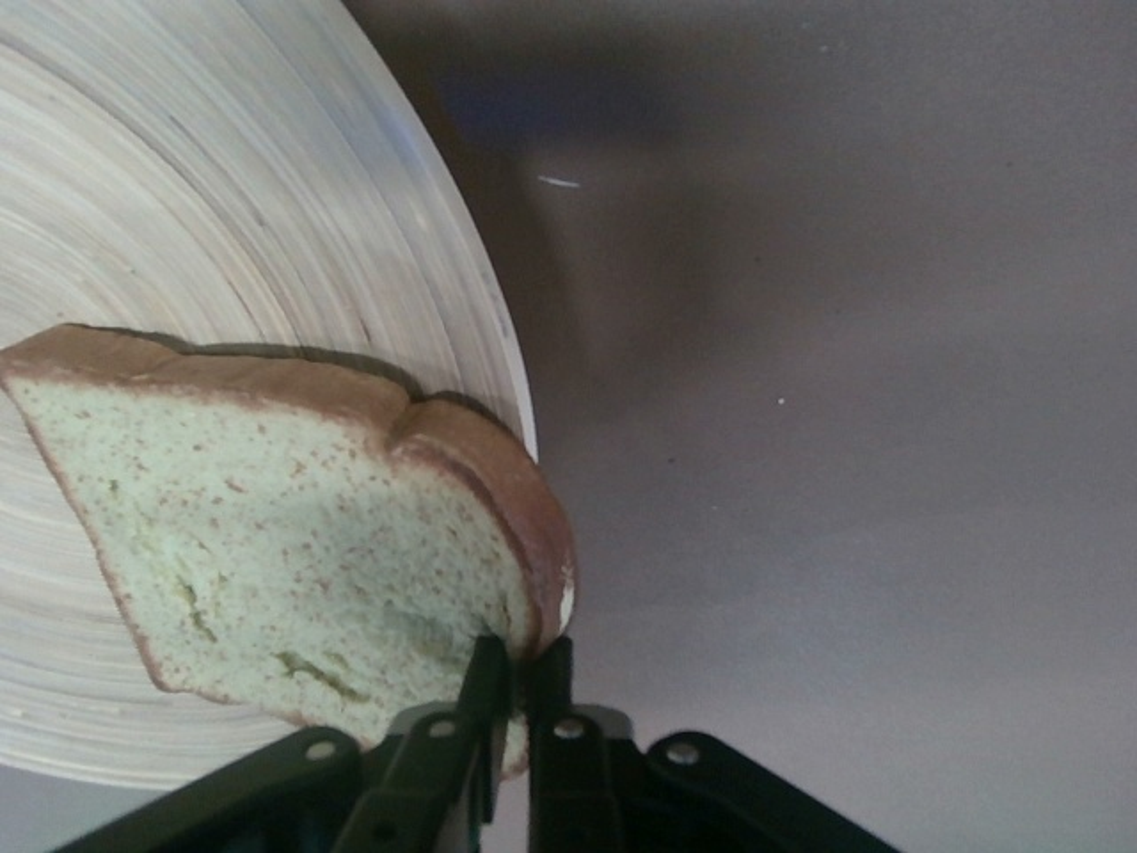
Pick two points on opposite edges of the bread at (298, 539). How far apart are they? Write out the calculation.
Physical size ≈ 12.5 cm
Edges: (56, 476), (570, 611)
Apparent size = √((570 - 56)² + (611 - 476)²) = 531 px
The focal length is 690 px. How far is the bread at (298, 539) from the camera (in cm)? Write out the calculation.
Depth = focal length × physical size / apparent size = 690 × 12.5 / 531 = 16.2 cm
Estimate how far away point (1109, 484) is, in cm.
18.1
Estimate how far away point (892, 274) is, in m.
0.157
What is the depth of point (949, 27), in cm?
13.0
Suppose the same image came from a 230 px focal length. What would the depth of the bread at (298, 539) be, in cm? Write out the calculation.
Depth = focal length × physical size / apparent size = 230 × 12.5 / 531 = 5.4 cm
